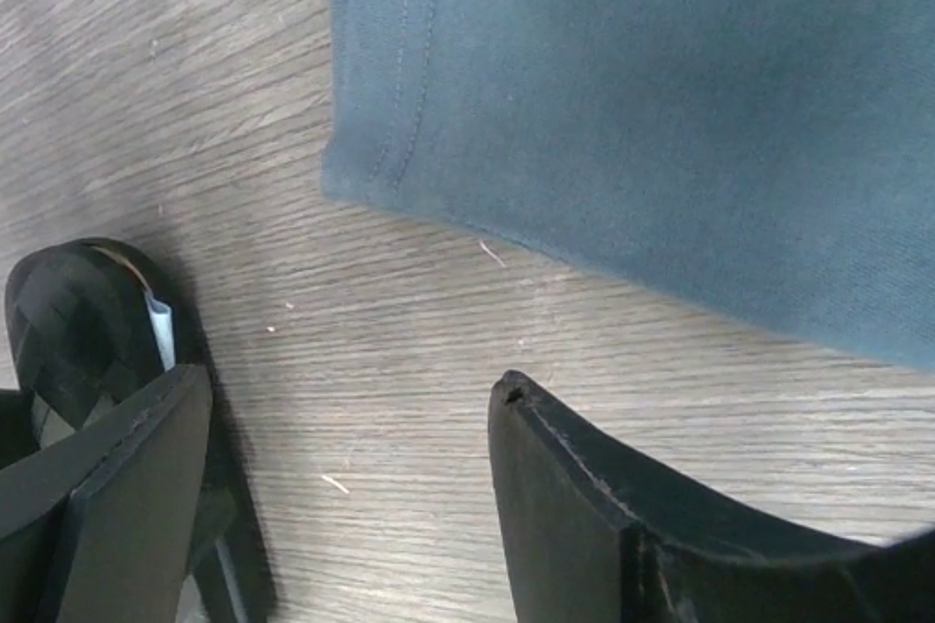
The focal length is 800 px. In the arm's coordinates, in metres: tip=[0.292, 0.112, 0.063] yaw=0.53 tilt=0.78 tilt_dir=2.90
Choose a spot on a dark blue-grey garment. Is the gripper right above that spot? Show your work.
Dark blue-grey garment: at (745, 65)
Where the gripper would land: (475, 300)
Offset right in the image ≈ 0.053 m
Offset up in the image ≈ 0.057 m
Image right, in the arm's axes = (cos(yaw), sin(yaw)) = (cos(0.53), sin(0.53)) = (0.863, 0.506)
Image up, in the arm's axes = (-sin(yaw), cos(yaw)) = (-0.506, 0.863)
Move = offset right × image right + offset up × image up = 0.053 × (0.863, 0.506) + 0.057 × (-0.506, 0.863) = (0.017, 0.076) m
Goal = tip + move = (0.292, 0.112) + (0.017, 0.076) = (0.309, 0.188) m
Length of the move = √(0.017² + 0.076²) = 0.078 m
Lined up (within 0.02 m)? 0.078 ≥ 0.02, so no
